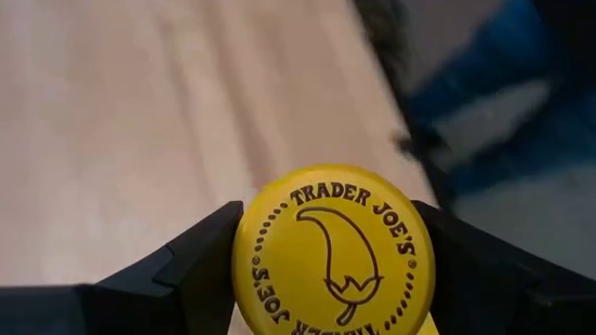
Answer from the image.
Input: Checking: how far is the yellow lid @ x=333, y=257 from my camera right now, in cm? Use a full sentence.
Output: The distance between the lens and the yellow lid @ x=333, y=257 is 8.0 centimetres.
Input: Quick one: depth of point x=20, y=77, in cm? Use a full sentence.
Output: The camera is separated from point x=20, y=77 by 32.6 centimetres.
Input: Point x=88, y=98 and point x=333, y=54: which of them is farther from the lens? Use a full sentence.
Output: Depth comparison of point x=88, y=98 and point x=333, y=54: the farther is point x=333, y=54.
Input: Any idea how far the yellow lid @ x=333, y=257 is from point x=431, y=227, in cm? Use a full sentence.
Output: The segment joining the yellow lid @ x=333, y=257 and point x=431, y=227 has a length of 2.7 centimetres.
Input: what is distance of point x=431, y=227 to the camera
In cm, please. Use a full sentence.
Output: The camera's distance to point x=431, y=227 comes out to 8.8 centimetres.
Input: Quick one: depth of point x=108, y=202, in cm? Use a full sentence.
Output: The z-distance from the camera to point x=108, y=202 is 31.1 centimetres.
